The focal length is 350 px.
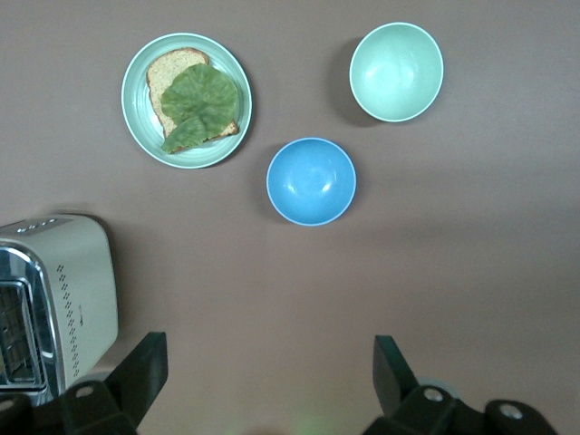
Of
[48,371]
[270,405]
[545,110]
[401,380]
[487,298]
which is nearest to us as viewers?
[401,380]

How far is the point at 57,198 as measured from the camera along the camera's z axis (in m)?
0.590

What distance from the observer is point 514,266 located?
623 mm

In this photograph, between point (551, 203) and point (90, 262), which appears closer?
point (90, 262)

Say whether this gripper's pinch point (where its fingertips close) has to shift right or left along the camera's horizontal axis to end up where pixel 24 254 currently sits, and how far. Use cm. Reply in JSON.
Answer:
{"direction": "left", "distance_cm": 32.0}

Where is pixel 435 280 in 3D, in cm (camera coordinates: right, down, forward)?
(25.5, 10.6, 62.7)

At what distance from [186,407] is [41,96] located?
609mm

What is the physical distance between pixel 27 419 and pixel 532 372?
815mm

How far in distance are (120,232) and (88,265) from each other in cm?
9.2

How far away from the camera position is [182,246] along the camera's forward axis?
2.007ft

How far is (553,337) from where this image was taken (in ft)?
2.141

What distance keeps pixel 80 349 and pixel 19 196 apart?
0.288 m

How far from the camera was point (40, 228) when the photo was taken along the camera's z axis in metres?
0.490

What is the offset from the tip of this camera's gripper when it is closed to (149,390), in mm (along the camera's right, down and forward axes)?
(-44, 2, -31)

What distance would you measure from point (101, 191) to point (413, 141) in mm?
529

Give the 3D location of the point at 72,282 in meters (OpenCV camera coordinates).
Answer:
(-0.308, 0.085, 0.488)

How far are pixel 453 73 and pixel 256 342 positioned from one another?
57.0 cm

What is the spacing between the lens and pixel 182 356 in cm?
65.9

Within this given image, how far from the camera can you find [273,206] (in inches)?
23.57

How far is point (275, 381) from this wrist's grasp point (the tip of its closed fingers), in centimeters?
56.3

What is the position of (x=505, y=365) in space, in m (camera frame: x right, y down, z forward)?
(0.405, 0.276, 0.664)

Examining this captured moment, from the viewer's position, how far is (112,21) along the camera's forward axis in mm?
532

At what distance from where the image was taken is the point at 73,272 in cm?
49.1

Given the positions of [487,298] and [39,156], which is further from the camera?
[487,298]

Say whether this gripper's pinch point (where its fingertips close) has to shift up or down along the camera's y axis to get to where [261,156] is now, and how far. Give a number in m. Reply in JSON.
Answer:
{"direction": "up", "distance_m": 0.170}

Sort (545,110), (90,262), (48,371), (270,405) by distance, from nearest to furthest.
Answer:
(48,371), (90,262), (545,110), (270,405)

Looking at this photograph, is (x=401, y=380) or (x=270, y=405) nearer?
(x=401, y=380)
